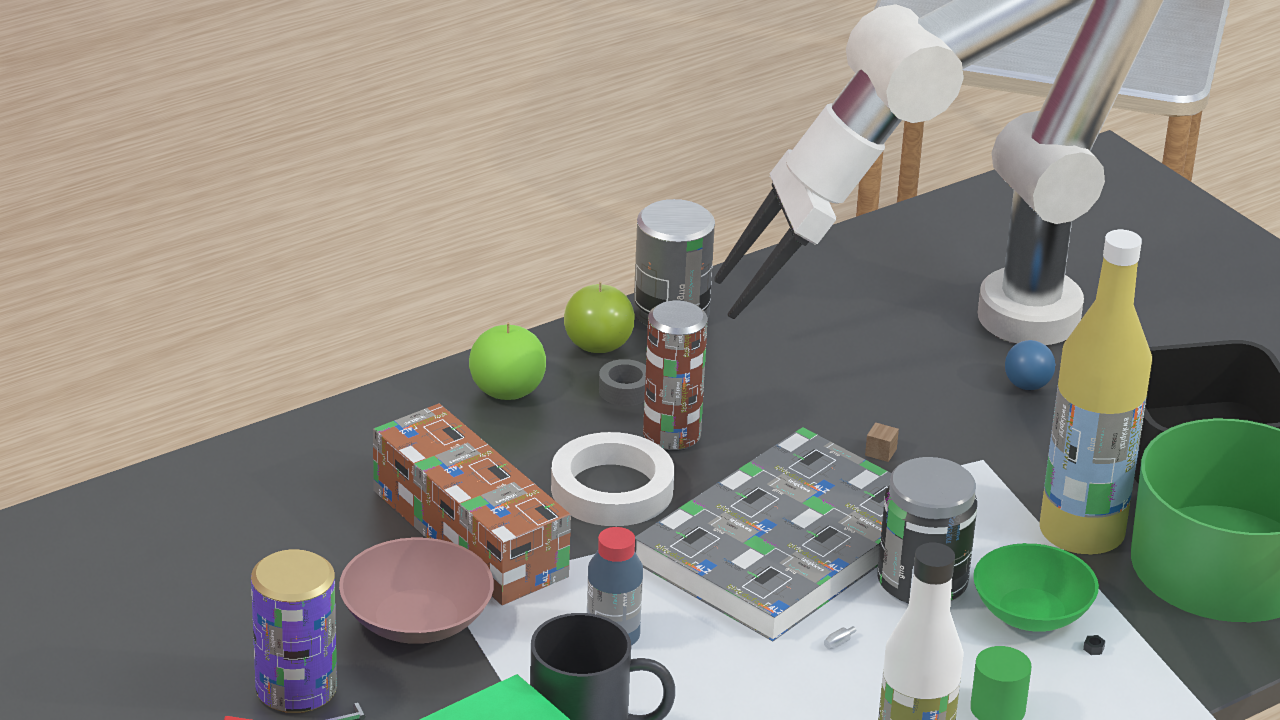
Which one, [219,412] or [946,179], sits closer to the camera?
[219,412]

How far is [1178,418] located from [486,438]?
64.4cm

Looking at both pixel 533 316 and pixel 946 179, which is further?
pixel 946 179

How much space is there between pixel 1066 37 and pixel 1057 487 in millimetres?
1383

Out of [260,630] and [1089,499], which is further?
[1089,499]

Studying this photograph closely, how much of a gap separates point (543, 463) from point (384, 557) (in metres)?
0.23

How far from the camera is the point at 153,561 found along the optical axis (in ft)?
8.94

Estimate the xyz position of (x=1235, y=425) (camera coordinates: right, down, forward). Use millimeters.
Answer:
(524, 58, 2794)

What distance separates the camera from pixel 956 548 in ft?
8.78

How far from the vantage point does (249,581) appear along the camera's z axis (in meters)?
2.71

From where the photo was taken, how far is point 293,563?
2.53 metres

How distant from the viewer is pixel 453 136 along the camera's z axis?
15.357 ft

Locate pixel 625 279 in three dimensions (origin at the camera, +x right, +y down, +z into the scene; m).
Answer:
(-0.020, -0.111, 4.373)

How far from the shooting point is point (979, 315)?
3078 millimetres

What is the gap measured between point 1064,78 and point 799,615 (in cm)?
60.1

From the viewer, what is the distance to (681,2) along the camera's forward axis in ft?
16.60

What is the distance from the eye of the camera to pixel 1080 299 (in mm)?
3061
